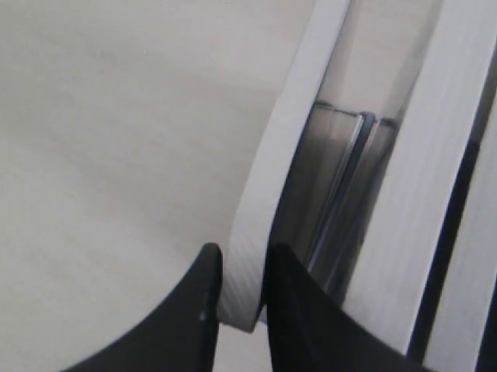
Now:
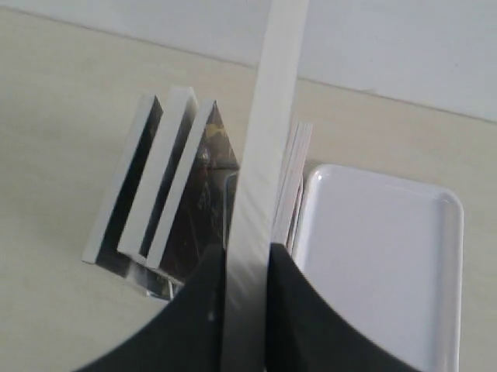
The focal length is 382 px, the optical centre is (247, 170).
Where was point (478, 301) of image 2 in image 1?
out of view
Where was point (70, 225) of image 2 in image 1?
[132, 193]
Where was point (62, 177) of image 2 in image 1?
[123, 119]
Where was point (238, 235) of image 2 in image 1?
moved
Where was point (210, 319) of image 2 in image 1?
on the gripper
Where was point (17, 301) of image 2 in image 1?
[51, 299]
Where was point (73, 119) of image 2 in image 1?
[141, 33]
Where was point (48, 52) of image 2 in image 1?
out of view
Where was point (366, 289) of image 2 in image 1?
out of view
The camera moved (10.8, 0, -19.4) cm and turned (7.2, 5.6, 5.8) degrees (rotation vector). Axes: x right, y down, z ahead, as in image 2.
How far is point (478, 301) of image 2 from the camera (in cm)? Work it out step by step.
Match in image 1: out of view, so can't triangulate
Depth ≈ 45.1 cm
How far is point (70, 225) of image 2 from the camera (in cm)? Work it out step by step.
Match in image 1: (132, 193)
Lens distortion: small
Without the rotation = (132, 193) rotated by (-7.2, -5.6, -5.8) degrees = (93, 258)
Parallax in y = 258 − 225 = 33 px
Pixels from centre = 258 − 170 = 88 px
Depth = (focal length × move down − pixels from centre × move ahead) / parallax = (382 × 0 − 88 × (-19.4)) / 33 = (0 − (-1707.2)) / 33 = 1707.2 / 33 = 51.7 cm
